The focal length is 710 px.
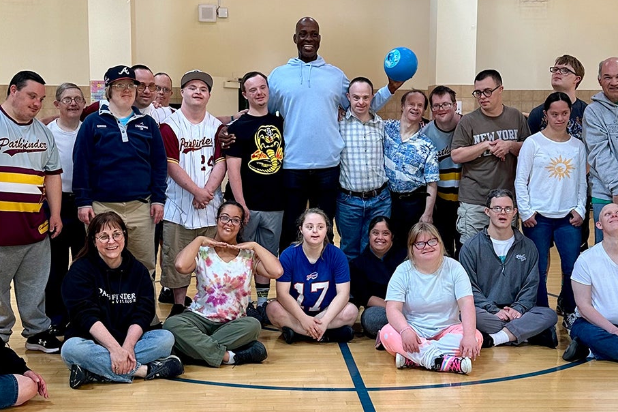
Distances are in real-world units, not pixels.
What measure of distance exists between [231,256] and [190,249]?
0.82 feet

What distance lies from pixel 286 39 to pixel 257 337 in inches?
331

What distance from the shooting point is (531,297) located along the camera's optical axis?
4545 mm

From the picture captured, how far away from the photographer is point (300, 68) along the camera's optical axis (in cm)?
501

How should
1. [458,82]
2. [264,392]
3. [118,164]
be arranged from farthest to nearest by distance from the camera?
[458,82]
[118,164]
[264,392]

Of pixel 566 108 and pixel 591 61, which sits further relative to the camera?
pixel 591 61

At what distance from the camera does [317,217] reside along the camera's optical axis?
449cm

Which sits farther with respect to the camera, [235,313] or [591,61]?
[591,61]

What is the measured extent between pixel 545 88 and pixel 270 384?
9.71 metres

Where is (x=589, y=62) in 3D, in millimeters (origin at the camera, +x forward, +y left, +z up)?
(11982, -4699, 2399)

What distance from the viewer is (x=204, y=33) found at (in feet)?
39.1

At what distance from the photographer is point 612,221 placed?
165 inches

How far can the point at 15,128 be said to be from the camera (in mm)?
4011

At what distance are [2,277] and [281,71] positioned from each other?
2281 mm

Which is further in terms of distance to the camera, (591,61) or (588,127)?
(591,61)

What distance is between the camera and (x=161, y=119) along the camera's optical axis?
482 centimetres

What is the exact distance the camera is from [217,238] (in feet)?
14.6

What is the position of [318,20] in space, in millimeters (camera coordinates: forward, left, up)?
(12058, -160, 3116)

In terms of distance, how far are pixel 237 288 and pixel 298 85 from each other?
1519mm

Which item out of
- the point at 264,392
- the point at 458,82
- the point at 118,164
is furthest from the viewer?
the point at 458,82

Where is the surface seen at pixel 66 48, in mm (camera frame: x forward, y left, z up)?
(12158, 4102, 2666)

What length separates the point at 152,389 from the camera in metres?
3.67

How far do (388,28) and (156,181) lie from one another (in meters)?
8.36
